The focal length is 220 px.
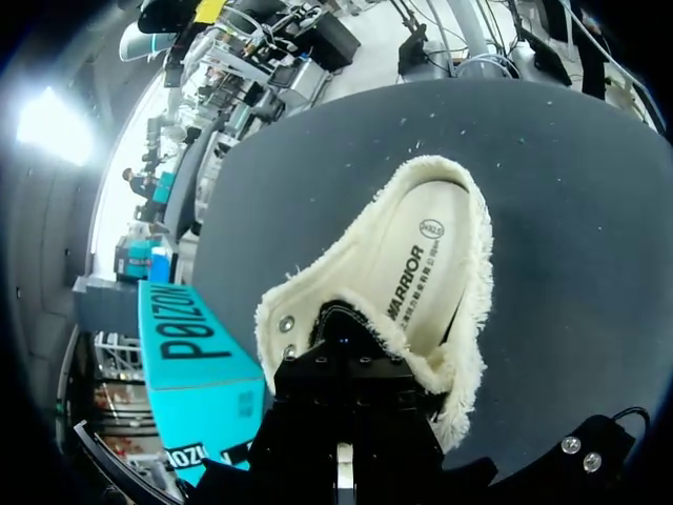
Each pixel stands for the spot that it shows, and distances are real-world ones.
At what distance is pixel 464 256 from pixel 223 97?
4311 mm

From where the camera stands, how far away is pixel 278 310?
9.9cm

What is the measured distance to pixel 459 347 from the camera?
0.287 ft

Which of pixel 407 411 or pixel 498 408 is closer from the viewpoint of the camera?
pixel 407 411

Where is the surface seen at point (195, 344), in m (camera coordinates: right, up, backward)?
(-0.209, -0.122, -0.247)

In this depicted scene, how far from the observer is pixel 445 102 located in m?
0.160

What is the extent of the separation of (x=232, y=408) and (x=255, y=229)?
0.837 ft

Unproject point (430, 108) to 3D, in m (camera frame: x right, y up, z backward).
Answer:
(0.086, 0.146, -0.169)

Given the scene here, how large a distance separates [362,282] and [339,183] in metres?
0.136

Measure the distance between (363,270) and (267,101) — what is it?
2323 millimetres

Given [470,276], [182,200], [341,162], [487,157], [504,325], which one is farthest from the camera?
[182,200]

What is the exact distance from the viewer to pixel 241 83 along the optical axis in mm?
2662

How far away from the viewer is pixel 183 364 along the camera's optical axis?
0.193 m

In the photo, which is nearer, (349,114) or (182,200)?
(349,114)

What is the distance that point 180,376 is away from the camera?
172 mm

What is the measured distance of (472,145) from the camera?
0.467 ft

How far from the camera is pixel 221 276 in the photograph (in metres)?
0.370
